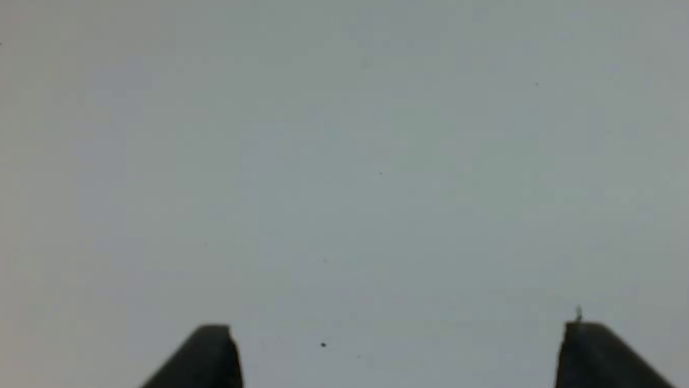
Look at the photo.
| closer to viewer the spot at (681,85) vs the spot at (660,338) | spot at (660,338) |
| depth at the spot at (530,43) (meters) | 0.382 |
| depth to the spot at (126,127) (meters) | 0.373 |
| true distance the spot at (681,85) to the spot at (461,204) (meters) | 0.104 |
